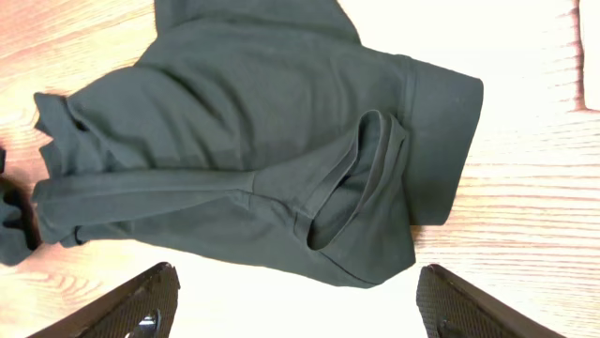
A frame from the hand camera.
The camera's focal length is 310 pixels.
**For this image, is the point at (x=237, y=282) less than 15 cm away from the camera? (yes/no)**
no

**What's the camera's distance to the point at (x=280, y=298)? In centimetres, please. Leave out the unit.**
35.5

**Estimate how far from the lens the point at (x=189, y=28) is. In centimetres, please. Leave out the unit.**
35.2

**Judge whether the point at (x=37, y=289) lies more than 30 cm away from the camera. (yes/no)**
yes

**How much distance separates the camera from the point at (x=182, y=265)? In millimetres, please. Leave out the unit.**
407

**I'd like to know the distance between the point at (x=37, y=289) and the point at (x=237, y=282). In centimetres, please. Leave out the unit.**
44.4

